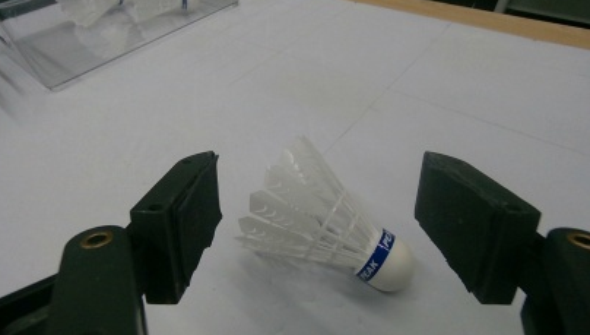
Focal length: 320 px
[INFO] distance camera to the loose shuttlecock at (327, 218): 13.9cm
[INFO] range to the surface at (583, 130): 21.7cm
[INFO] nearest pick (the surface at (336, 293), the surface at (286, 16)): The surface at (336, 293)
